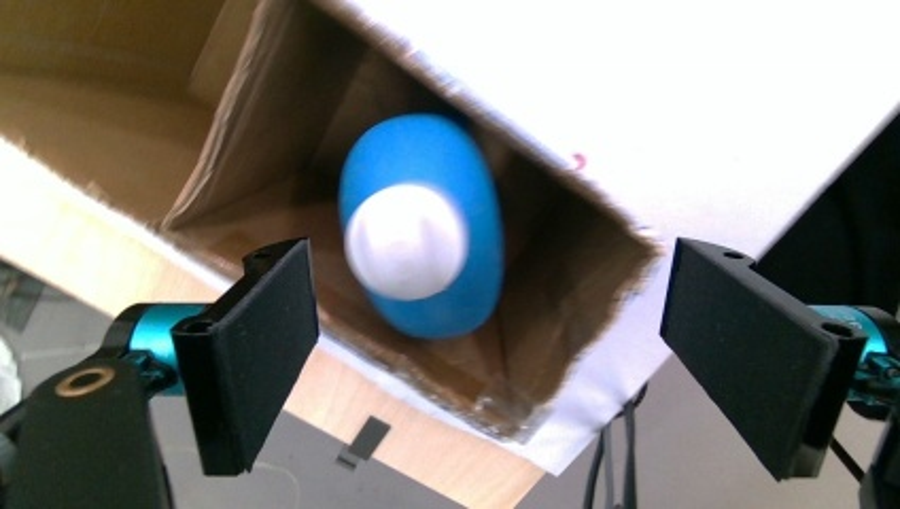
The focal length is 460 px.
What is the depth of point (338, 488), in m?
1.296
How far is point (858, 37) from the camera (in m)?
0.277
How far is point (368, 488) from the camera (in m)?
1.285
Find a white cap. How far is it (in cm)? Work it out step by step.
Pixel: (408, 242)
Opposite edges: (366, 284), (448, 201)
Size in pixels = √((448 - 366)² + (284 - 201)²) = 117 px
Real size ≈ 3.6 cm
Distance from the camera = focal length · real size / size in pixels = 460 · 3.6 / 117 = 14.2 cm
